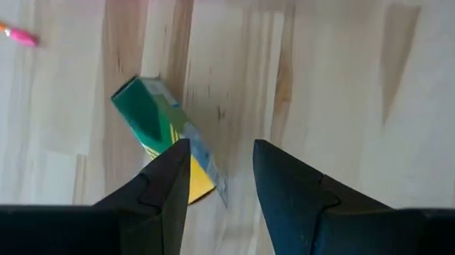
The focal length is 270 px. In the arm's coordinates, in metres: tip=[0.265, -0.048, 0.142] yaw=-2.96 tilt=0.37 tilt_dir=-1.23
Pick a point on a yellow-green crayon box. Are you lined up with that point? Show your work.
Yellow-green crayon box: at (161, 133)
Going straight down, the gripper lands at: (222, 127)
Gap right in the image ≈ -0.045 m
Gap up in the image ≈ -0.001 m
Image right, in the arm's axes = (cos(yaw), sin(yaw)) = (cos(-2.96), sin(-2.96)) = (-0.984, -0.181)
Image up, in the arm's axes = (-sin(yaw), cos(yaw)) = (0.181, -0.984)
Move = gap right × image right + gap up × image up = -0.045 × (-0.984, -0.181) + (-0.001) × (0.181, -0.984) = (0.044, 0.009) m
Target = tip + move = (0.265, -0.048) + (0.044, 0.009) = (0.309, -0.039) m
Length of the move = √(0.044² + 0.009²) = 0.045 m
Lined up (within 0.02 m)? 0.045 ≥ 0.02, so no
